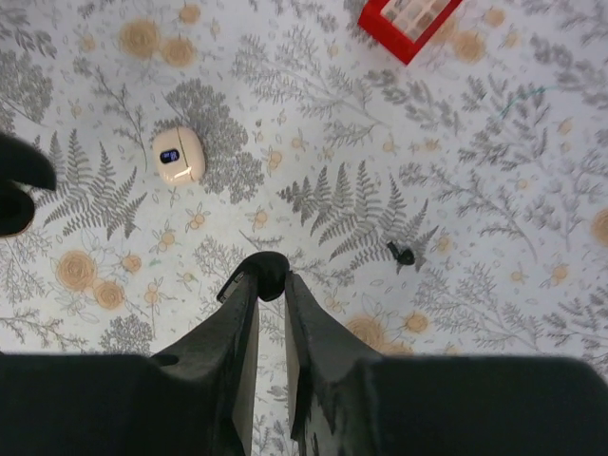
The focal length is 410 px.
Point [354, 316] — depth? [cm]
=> Around 40.6 cm.
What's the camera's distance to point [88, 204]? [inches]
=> Around 15.5 in.
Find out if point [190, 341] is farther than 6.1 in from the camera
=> no
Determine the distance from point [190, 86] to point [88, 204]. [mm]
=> They're about 154 mm apart.
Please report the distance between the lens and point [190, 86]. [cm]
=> Approximately 39.7 cm.
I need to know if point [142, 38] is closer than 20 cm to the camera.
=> no
